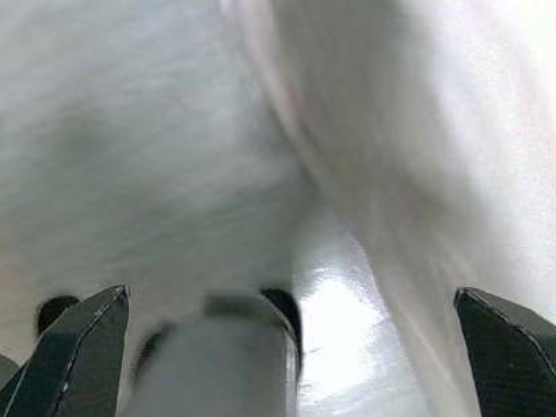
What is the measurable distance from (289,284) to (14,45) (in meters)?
0.429

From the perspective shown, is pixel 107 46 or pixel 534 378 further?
pixel 107 46

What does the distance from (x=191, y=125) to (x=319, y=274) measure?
21.8 cm

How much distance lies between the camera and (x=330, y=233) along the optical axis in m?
0.596

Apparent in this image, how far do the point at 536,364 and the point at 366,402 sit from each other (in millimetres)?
547

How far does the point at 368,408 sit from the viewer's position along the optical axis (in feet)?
1.949

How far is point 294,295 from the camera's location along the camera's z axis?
0.612 m

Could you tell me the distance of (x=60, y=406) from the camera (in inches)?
2.86

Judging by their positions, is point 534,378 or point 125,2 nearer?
point 534,378

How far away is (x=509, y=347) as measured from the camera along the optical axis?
93 millimetres

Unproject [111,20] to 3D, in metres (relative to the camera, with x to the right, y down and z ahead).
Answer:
(-0.191, -0.215, 0.630)

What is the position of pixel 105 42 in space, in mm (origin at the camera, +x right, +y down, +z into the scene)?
(-199, -191, 630)

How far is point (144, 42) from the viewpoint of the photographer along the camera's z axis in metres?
0.625

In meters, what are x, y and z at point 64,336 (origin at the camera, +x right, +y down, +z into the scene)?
(-0.034, 0.020, 0.084)

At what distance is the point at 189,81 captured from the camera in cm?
61.9

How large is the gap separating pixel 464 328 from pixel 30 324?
638 millimetres

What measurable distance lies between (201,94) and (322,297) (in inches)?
10.31

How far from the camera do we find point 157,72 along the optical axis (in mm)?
624

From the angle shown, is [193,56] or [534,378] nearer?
[534,378]

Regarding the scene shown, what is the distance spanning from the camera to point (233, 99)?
0.610m

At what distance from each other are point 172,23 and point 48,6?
0.503ft
